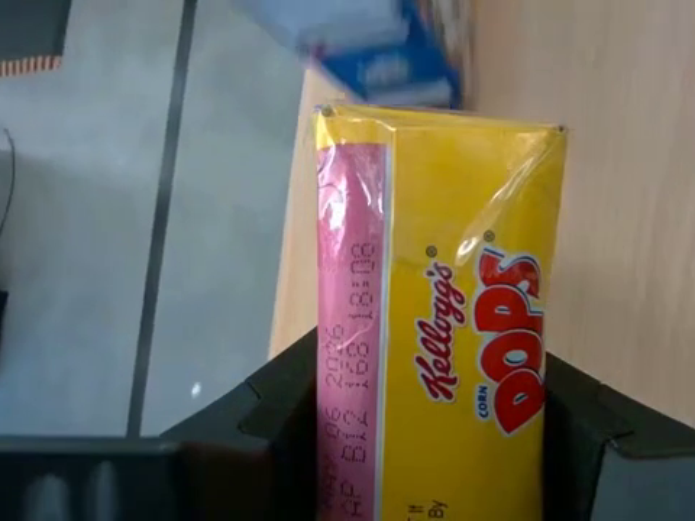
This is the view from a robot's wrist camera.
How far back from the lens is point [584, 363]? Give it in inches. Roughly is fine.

6 inches.

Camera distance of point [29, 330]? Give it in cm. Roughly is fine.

214 centimeters.

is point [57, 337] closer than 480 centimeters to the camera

Yes.

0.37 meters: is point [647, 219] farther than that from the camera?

No.

